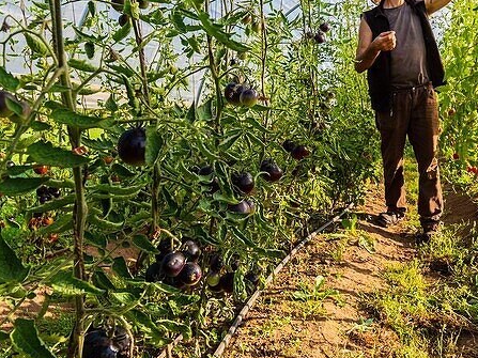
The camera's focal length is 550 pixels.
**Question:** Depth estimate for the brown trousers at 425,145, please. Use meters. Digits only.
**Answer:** 3.26

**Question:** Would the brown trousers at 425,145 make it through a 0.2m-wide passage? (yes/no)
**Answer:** No.

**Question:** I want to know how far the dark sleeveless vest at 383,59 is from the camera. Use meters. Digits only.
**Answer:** 3.26

